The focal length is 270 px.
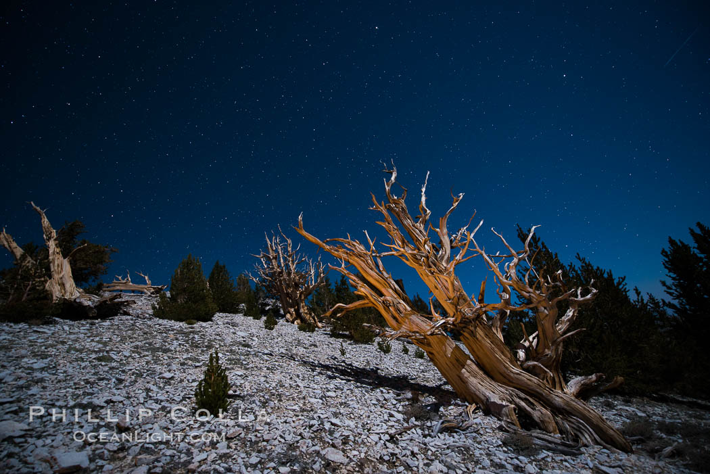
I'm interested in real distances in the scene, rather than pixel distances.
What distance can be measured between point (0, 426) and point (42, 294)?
833 centimetres

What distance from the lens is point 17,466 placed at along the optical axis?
2.51 meters

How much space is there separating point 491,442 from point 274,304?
58.2 ft

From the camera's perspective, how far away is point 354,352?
9797 mm

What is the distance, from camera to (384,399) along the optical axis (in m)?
5.36

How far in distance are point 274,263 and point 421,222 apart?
11.6 m

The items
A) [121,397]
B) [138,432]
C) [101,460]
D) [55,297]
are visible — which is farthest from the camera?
[55,297]

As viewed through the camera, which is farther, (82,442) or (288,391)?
(288,391)

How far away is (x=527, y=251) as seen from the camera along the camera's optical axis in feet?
18.3

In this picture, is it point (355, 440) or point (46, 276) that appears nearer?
point (355, 440)

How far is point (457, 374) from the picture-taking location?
545 cm

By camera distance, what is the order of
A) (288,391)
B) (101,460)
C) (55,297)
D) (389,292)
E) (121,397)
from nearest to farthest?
1. (101,460)
2. (121,397)
3. (288,391)
4. (389,292)
5. (55,297)

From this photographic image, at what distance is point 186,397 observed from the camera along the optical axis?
4289 millimetres

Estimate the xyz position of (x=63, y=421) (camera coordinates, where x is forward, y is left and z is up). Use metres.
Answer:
(3.29, 3.55, -2.25)

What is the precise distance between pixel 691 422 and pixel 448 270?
20.2 feet

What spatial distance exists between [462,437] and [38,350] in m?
8.22

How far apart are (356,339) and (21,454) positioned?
10216 millimetres

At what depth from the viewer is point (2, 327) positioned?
6828 millimetres

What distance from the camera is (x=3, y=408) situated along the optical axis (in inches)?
132

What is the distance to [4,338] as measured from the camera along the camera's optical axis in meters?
6.03

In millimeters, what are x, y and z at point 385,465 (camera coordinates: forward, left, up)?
(3193, -356, -2704)

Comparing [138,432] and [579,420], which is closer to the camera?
[138,432]

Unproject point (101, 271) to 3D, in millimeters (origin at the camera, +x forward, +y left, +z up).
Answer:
(15625, 14701, -1997)
